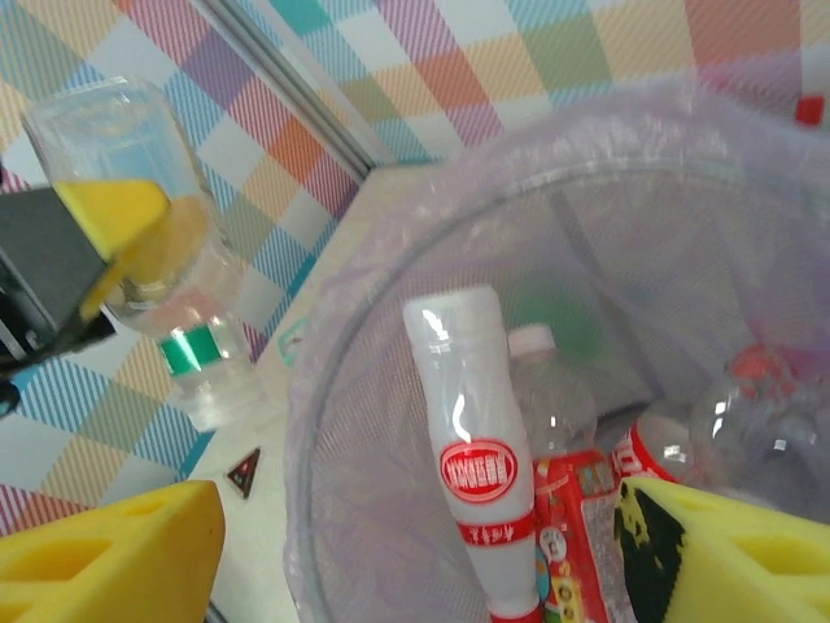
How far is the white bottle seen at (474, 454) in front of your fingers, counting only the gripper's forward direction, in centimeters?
Roughly 14.4cm
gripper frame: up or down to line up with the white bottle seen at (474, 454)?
Down
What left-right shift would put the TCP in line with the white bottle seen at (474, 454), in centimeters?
Right by 3.3cm
